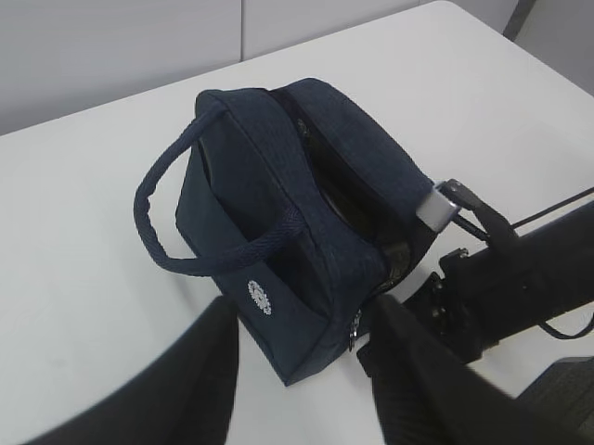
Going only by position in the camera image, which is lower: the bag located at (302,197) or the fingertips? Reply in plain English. In the camera image, the fingertips appear lower than the bag located at (302,197).
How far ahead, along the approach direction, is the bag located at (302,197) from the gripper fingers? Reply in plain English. 17.8 cm from the fingertips.
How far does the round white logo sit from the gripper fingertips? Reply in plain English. 24.4 cm in a straight line.
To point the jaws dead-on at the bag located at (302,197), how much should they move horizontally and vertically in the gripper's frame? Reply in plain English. Aligning the claw with the bag located at (302,197) in gripper coordinates takes 0.1 cm to the left and 2.3 cm down.
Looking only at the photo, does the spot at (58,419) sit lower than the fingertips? Yes.
